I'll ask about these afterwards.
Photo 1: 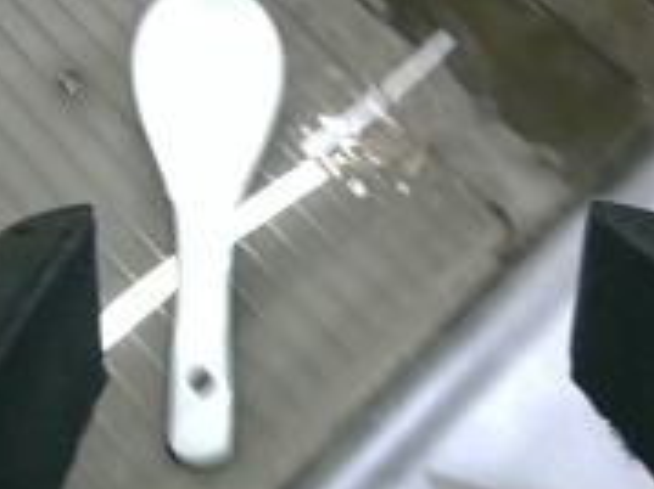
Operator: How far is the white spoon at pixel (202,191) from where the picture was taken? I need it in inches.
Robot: 8.6
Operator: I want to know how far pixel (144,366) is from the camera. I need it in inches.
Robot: 8.4
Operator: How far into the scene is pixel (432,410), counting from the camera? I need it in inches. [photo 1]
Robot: 8.9
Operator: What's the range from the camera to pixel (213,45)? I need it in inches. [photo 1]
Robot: 8.9
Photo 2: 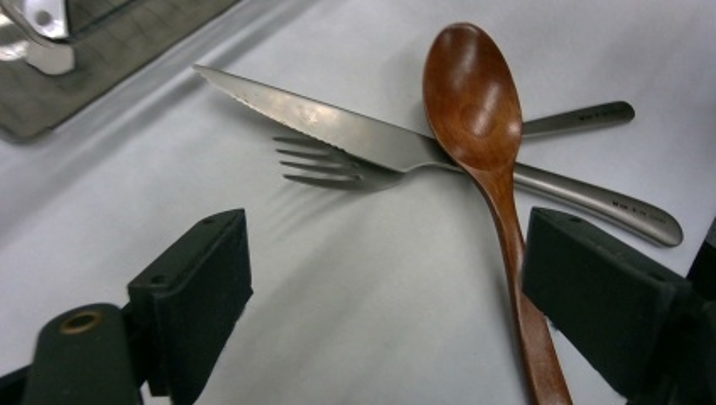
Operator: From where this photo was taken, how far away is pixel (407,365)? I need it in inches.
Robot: 5.5
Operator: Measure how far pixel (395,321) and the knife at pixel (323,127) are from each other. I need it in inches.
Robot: 3.3
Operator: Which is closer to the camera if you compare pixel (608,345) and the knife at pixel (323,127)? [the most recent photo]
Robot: pixel (608,345)
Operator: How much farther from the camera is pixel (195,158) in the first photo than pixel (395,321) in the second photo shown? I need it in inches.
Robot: 3.0
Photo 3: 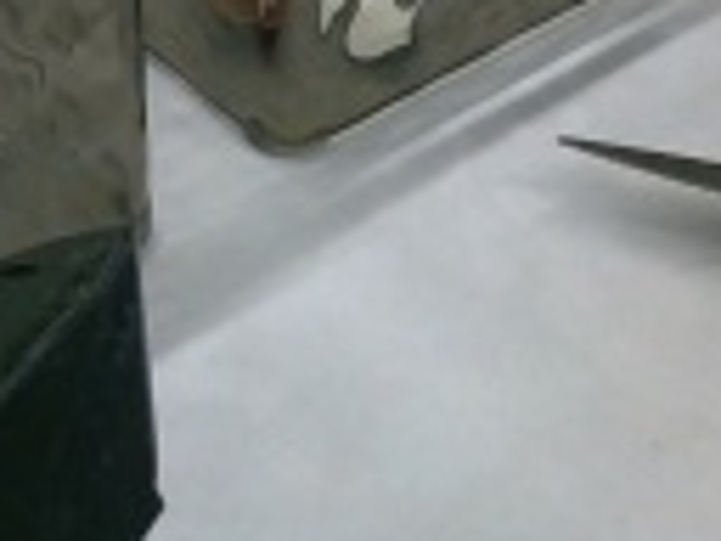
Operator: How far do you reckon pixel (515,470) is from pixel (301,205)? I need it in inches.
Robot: 3.0
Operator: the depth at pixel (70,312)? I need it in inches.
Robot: 3.4
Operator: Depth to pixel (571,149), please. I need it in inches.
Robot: 11.0
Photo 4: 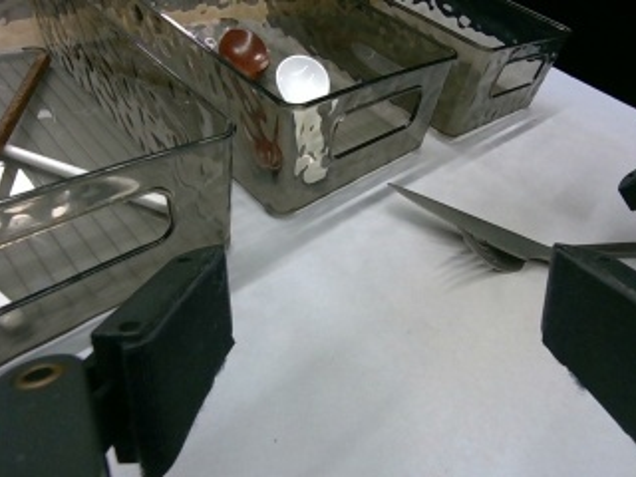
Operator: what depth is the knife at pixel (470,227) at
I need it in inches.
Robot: 10.3
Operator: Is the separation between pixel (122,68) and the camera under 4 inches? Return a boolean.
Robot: false
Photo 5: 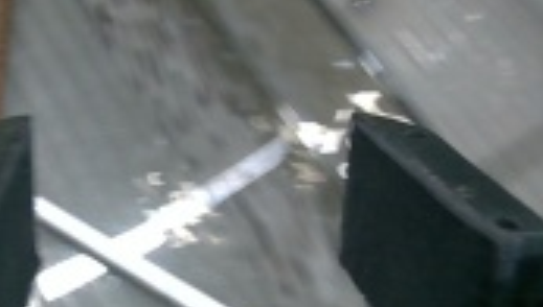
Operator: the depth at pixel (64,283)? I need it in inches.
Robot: 8.4
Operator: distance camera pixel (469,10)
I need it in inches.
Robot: 12.3
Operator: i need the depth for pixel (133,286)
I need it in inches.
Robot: 8.6
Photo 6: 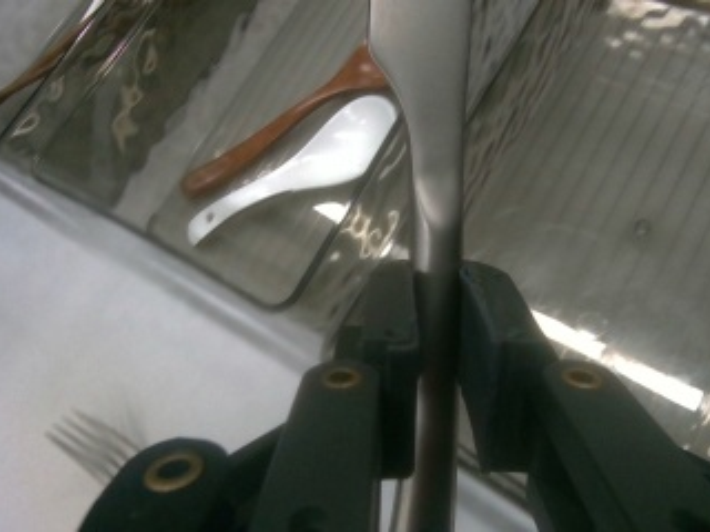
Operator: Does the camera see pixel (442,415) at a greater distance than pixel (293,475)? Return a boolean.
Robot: true
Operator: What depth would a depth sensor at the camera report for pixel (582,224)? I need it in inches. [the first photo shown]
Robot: 10.1
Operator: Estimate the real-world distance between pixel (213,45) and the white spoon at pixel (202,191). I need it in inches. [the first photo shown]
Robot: 1.7
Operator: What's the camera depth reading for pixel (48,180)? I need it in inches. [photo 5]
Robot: 8.9
